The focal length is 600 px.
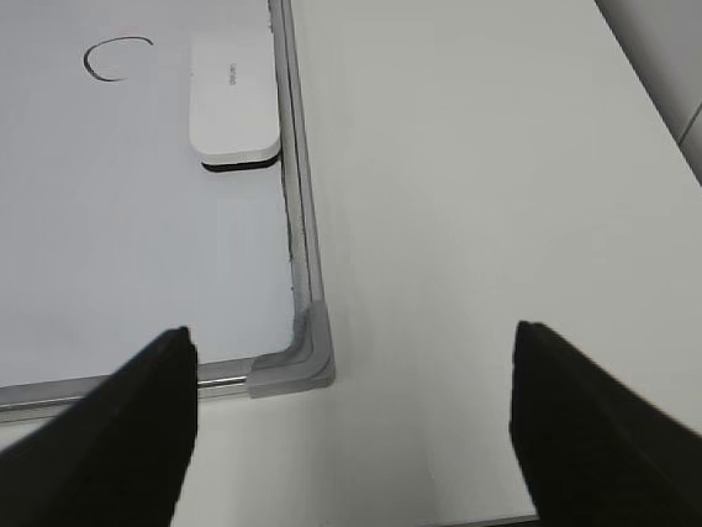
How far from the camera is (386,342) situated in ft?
1.17

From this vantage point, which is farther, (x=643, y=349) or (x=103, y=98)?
(x=103, y=98)

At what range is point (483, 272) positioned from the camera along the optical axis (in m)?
0.38

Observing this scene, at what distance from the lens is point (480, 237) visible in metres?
0.40

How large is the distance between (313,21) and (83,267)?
291 mm

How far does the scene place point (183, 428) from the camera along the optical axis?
112 mm

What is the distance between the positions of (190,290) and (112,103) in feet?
0.62

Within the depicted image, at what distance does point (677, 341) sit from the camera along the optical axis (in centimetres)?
35.5

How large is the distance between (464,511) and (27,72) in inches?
17.95

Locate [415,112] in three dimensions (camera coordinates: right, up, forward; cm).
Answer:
(5.0, 11.6, 46.3)

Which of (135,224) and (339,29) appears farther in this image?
(339,29)

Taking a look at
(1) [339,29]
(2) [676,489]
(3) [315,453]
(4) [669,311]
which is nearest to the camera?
(2) [676,489]

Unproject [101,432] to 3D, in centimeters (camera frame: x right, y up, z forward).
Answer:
(-3.3, -2.2, 8.2)

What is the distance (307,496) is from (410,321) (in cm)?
11.3

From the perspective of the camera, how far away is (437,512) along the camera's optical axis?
30.6 centimetres

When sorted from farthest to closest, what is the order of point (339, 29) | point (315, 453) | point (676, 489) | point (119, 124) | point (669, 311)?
point (339, 29) → point (119, 124) → point (669, 311) → point (315, 453) → point (676, 489)

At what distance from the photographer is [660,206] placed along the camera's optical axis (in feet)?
1.35

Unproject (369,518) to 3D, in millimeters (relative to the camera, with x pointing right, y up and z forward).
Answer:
(9, -126, 305)

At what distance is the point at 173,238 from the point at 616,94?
1.160 feet

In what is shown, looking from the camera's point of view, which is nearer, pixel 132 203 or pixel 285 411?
pixel 285 411

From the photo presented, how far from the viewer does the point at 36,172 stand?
428 millimetres

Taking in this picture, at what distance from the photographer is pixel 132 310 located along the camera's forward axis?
14.42 inches

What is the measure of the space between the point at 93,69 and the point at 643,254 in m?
0.43
